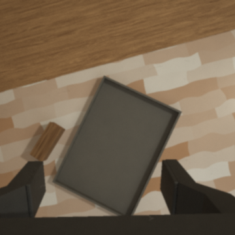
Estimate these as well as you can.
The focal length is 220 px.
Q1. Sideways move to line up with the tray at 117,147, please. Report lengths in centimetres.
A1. right 2.4cm

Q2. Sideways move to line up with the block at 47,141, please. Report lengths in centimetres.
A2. left 11.0cm

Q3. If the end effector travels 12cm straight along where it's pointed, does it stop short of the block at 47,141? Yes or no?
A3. yes

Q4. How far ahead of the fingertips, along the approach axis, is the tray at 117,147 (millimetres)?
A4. 288mm

